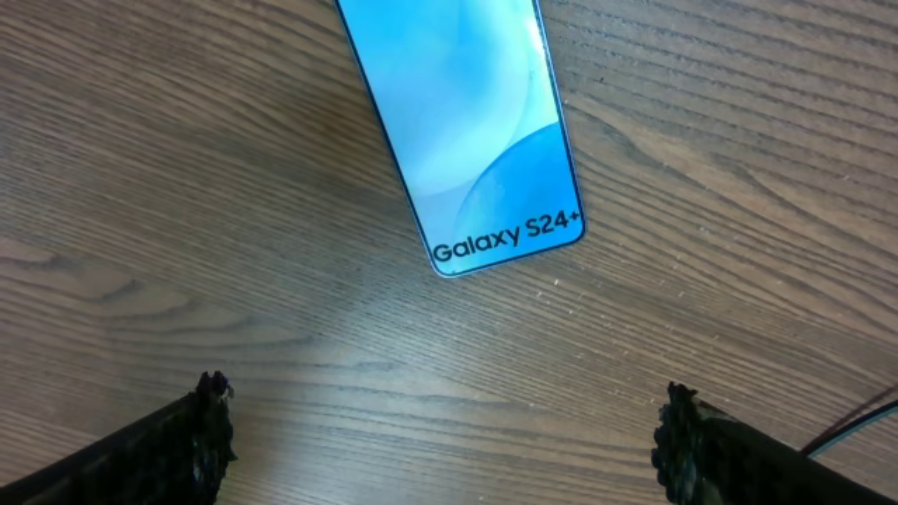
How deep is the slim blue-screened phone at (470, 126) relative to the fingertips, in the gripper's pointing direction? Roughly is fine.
13 cm
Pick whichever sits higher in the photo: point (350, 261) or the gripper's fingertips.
point (350, 261)
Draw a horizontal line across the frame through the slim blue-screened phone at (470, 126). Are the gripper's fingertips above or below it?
below
